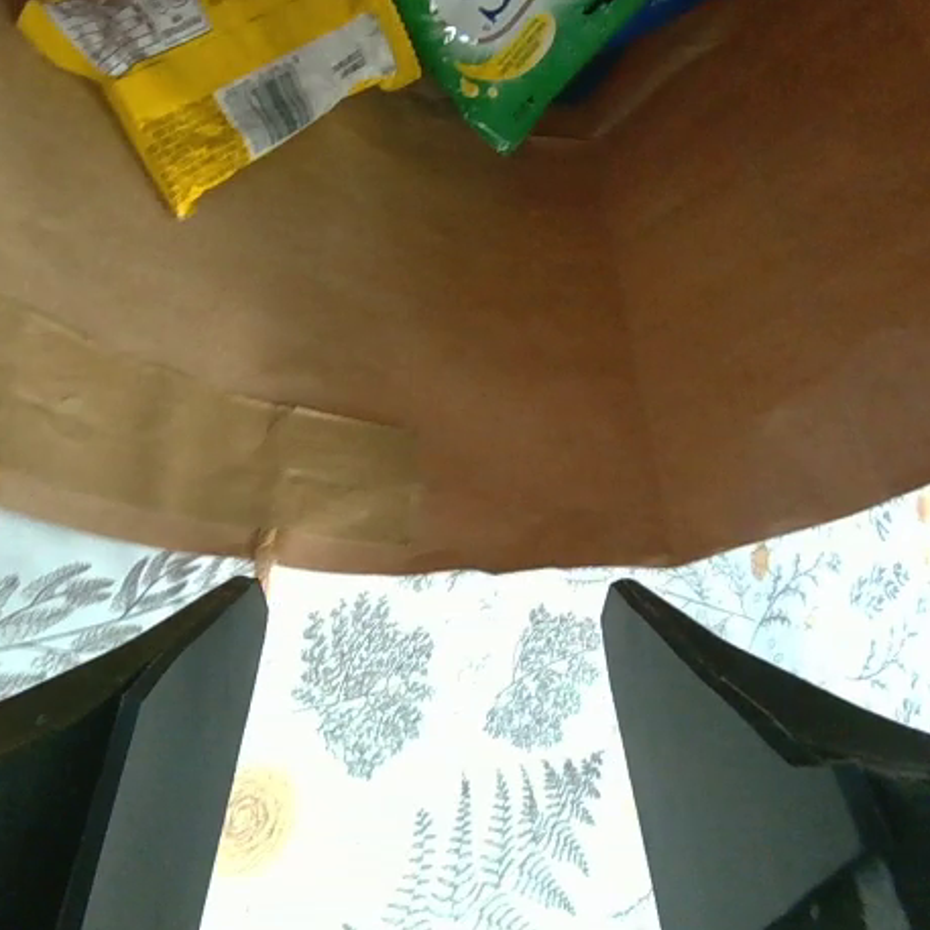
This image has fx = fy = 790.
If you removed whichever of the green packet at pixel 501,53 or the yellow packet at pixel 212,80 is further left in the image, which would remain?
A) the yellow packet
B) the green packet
B
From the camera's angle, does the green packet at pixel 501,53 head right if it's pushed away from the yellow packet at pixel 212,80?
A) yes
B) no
A
